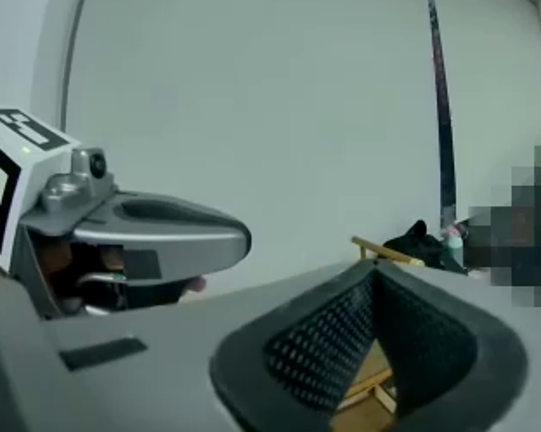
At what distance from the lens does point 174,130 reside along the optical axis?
995 millimetres

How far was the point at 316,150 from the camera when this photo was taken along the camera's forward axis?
1112 millimetres

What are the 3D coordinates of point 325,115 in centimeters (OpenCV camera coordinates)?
(22.3, -43.7, 108.7)

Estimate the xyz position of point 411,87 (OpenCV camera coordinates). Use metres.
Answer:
(0.727, -0.672, 1.134)

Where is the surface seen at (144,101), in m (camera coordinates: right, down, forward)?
(-0.492, -0.385, 0.951)

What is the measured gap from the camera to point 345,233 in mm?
1217

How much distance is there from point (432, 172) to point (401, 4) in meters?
1.030

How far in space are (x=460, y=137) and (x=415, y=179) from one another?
418 millimetres

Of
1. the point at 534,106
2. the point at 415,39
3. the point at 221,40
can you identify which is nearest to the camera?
the point at 221,40

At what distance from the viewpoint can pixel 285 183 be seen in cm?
111.6

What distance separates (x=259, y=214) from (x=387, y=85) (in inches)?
34.68

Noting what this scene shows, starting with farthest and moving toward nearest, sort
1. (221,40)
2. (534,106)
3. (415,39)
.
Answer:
(534,106) > (415,39) > (221,40)

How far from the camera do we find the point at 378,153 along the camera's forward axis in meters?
1.173

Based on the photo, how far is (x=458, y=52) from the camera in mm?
1105

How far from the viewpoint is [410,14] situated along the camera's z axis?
1.036 m

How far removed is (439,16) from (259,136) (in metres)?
1.347

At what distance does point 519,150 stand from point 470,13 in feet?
3.784

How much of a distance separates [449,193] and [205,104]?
1365 mm

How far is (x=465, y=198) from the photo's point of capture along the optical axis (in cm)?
128.2

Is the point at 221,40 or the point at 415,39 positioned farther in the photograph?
the point at 415,39

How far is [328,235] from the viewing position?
119.9 centimetres

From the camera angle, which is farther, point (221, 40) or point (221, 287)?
point (221, 287)

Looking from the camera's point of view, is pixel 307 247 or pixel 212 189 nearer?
pixel 212 189
